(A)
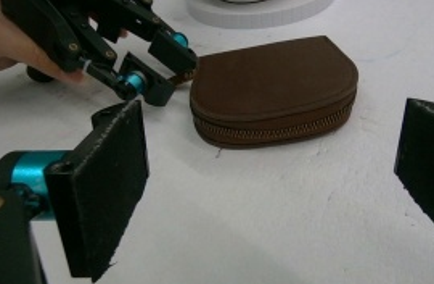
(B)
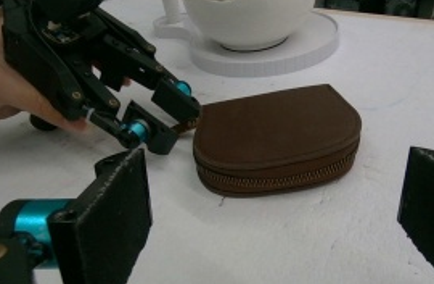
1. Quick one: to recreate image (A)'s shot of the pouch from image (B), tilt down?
Yes.
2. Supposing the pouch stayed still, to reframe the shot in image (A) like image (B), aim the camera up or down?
Up.
